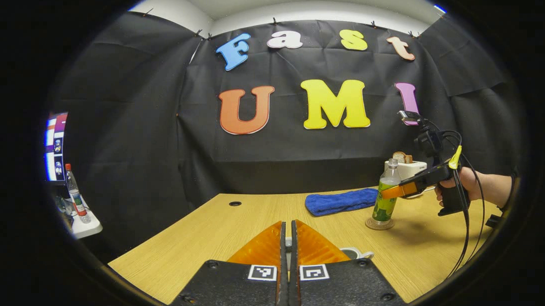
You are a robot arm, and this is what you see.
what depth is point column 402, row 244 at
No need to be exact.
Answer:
Depth: 8 in.
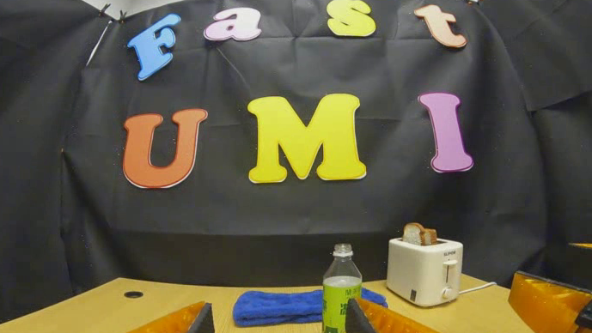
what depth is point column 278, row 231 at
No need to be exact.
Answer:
Depth: 28 in.
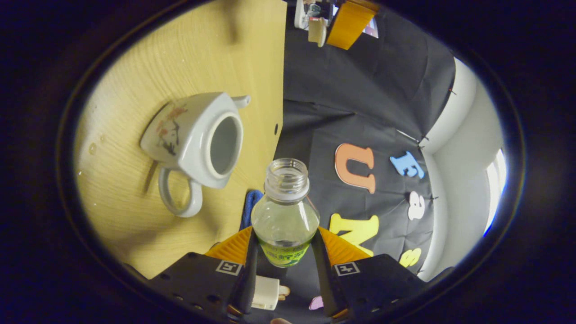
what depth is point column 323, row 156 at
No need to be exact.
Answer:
Depth: 34 in.
